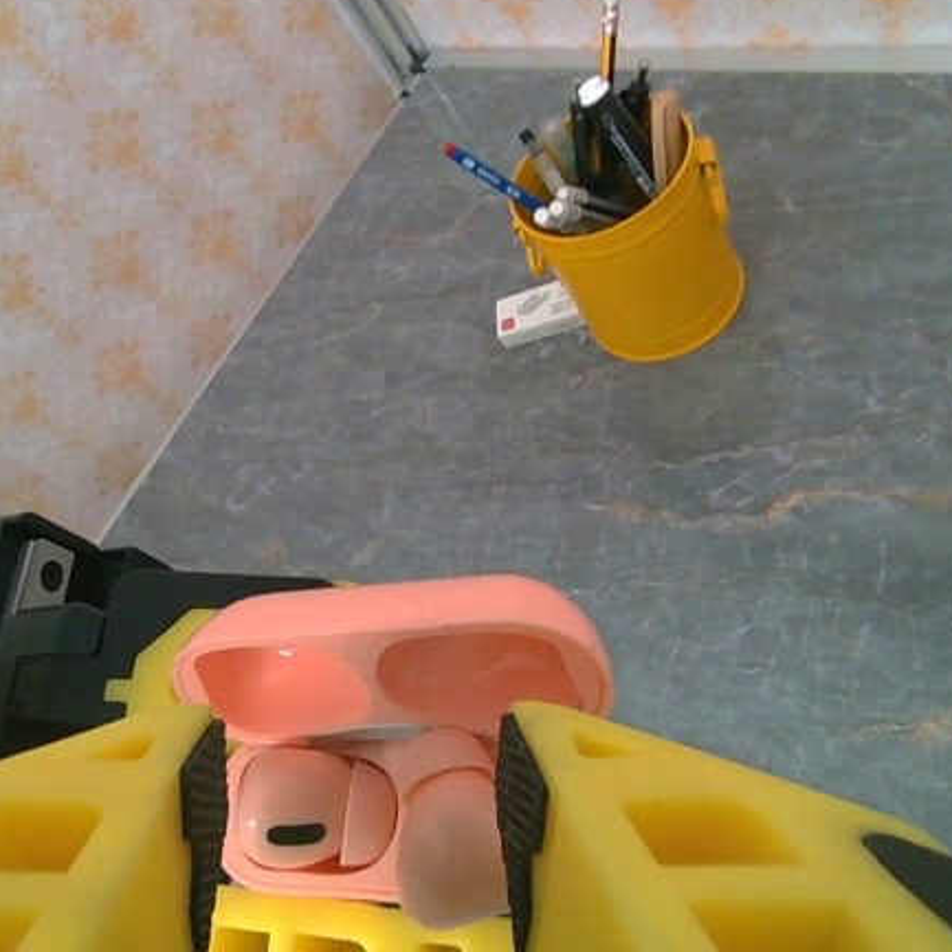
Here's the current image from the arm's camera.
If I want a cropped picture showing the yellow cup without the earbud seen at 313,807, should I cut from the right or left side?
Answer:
left
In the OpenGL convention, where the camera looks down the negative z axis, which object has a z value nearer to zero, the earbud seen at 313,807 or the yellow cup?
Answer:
the earbud
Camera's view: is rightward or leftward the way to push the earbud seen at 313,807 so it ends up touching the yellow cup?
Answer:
rightward
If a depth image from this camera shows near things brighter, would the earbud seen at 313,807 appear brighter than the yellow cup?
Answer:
yes
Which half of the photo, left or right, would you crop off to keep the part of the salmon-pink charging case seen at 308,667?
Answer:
right
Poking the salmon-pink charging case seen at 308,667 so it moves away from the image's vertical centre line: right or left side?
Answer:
right
